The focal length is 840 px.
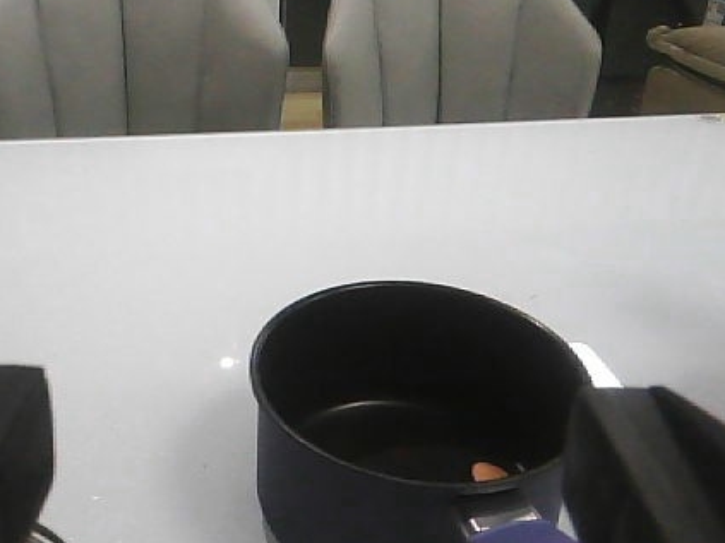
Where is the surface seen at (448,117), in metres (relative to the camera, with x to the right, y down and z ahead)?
(0.149, -0.268, 1.460)

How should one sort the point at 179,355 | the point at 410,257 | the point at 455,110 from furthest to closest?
the point at 455,110, the point at 410,257, the point at 179,355

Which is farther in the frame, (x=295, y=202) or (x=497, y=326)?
(x=295, y=202)

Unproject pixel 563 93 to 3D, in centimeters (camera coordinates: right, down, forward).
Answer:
(33.0, -29.5, 140.3)

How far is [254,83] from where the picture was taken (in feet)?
4.213

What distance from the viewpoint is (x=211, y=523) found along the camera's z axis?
17.06 inches

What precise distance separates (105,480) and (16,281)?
230mm

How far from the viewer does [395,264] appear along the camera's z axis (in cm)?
69.0

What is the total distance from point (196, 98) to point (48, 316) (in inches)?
31.66

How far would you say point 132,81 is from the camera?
1.321 meters

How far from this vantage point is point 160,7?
128.7 centimetres

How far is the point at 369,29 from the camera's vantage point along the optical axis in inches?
52.03

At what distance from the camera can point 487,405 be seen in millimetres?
483

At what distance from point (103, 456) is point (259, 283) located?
0.690 ft

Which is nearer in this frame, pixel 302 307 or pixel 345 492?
pixel 345 492

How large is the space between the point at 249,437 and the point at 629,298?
33.6cm

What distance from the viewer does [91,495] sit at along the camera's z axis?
0.443 meters

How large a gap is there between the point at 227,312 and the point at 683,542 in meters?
0.537

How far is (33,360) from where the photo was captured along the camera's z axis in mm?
537

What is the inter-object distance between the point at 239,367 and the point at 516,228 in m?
0.325

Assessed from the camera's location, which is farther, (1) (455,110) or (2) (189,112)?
(1) (455,110)

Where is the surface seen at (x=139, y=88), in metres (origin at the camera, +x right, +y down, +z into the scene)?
(-0.358, -0.294, 1.324)

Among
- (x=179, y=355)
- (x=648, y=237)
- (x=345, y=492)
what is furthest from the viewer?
(x=648, y=237)
